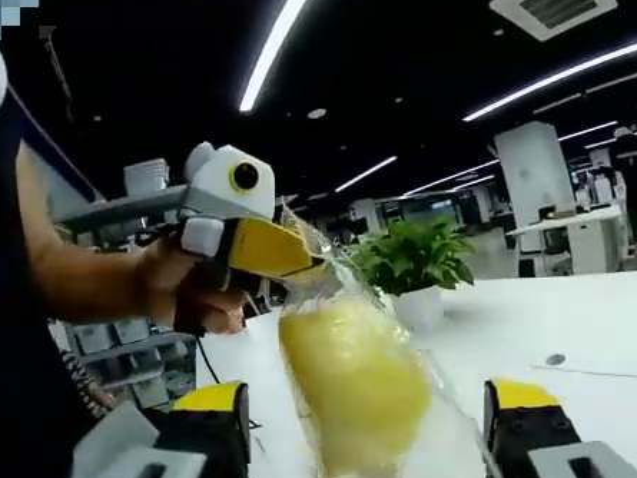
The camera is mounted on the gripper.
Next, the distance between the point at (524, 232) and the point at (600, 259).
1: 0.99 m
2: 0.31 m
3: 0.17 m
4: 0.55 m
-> 1
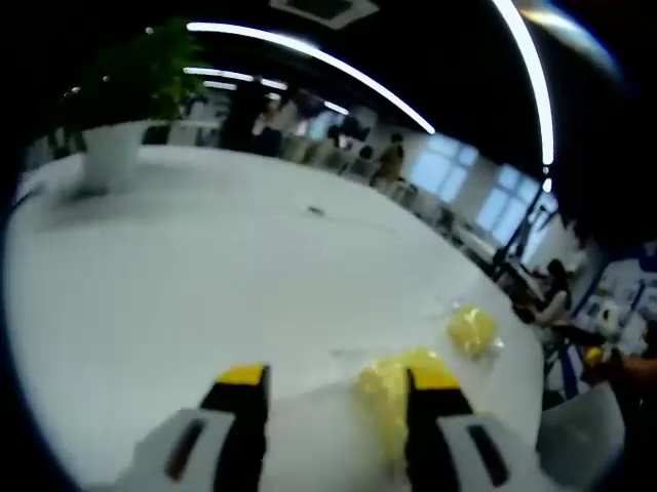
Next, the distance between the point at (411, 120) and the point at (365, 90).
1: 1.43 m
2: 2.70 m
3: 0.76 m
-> 1
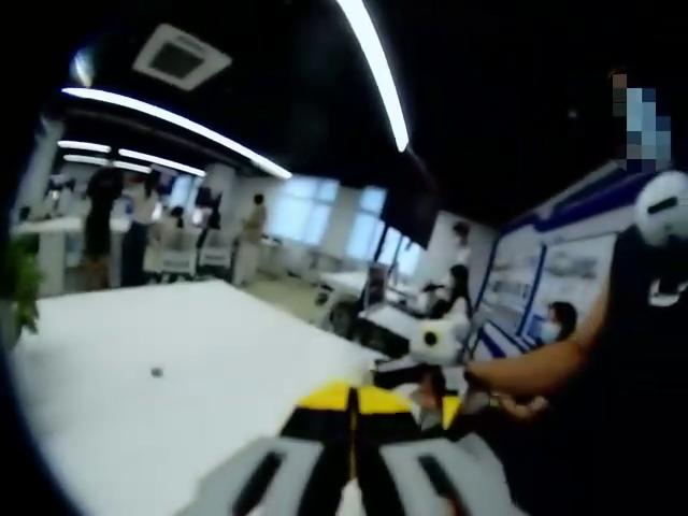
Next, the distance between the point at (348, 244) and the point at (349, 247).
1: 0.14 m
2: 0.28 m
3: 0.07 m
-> 3
